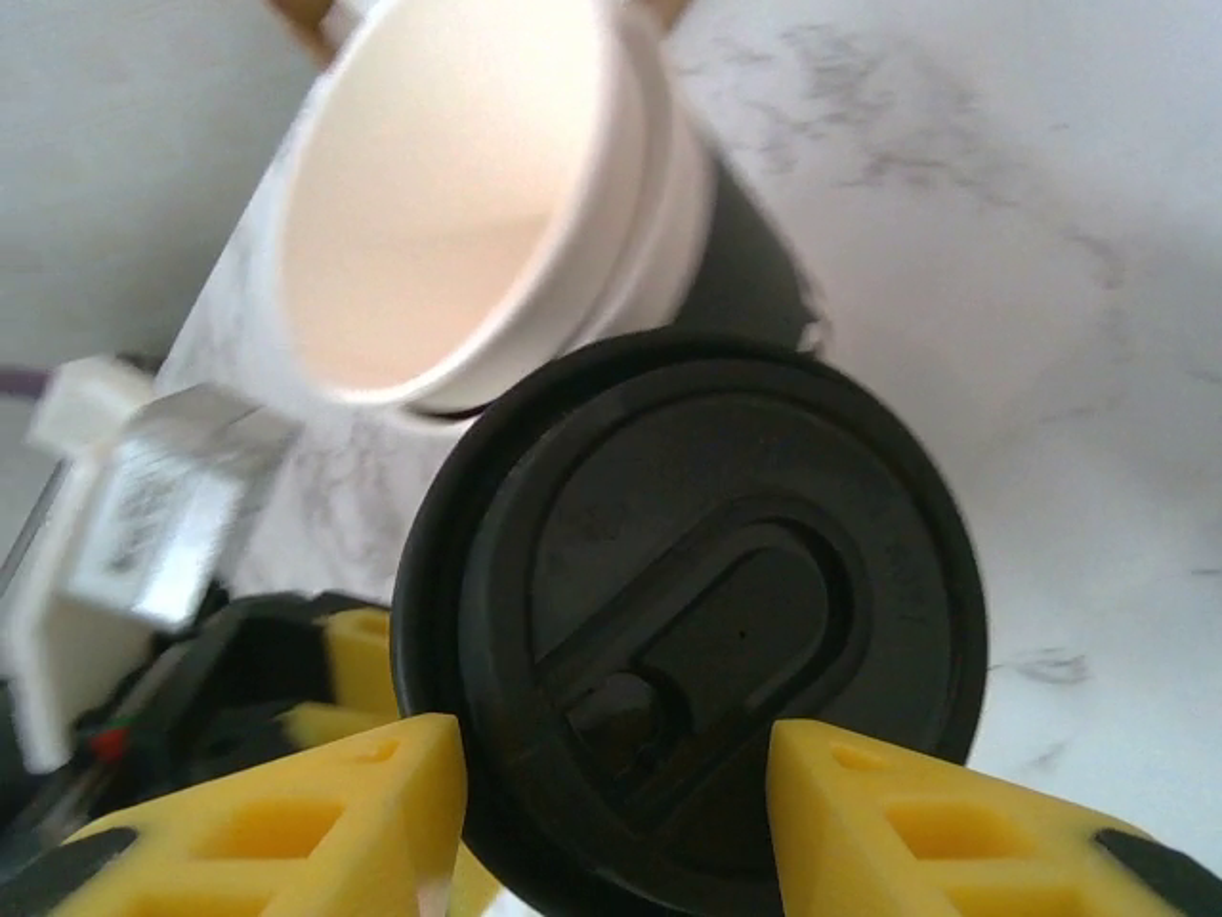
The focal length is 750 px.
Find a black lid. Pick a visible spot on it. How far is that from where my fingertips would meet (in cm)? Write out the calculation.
Where the fingertips would meet: at (615, 754), depth ≈ 9.3 cm
Black lid: at (684, 543), depth ≈ 10.2 cm
Forward = object depth - fingertip depth = 10.2 - 9.3 = 0.9 cm
Right of the fingertips ≈ 0.9 cm
Down from the fingertips ≈ -2.5 cm
Total distance = √(forward² + right² + down²) = √(0.9² + 0.9² + (-2.5)²) = 2.8 cm
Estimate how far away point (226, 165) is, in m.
0.484
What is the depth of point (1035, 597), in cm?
17.2
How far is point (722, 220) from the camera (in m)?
0.143
